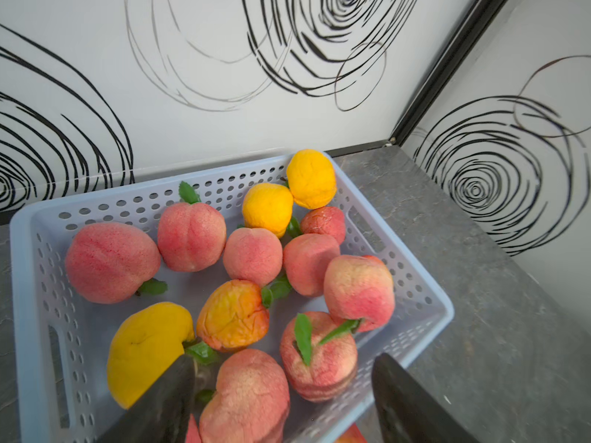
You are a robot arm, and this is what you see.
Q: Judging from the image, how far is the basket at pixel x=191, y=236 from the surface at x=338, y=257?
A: Just about 147 mm.
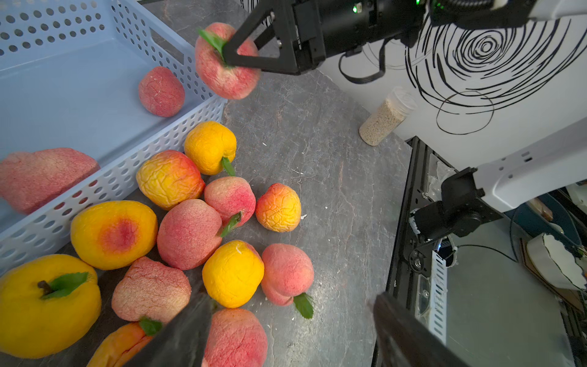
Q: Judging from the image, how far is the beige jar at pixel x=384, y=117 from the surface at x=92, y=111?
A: Just about 533 mm.
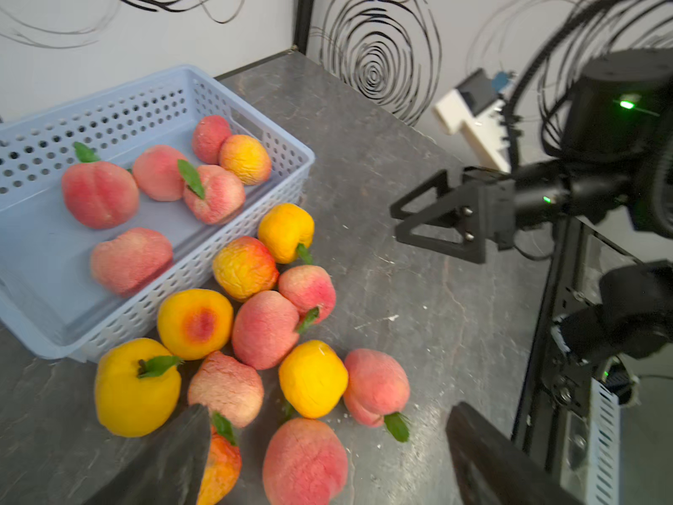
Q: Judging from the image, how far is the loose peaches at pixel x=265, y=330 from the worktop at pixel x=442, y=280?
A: Just about 295 mm.
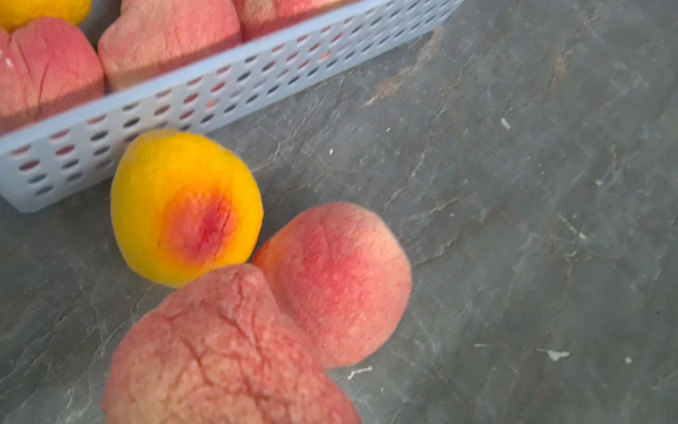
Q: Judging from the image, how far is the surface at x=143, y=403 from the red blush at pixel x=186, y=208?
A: Just about 96 mm.
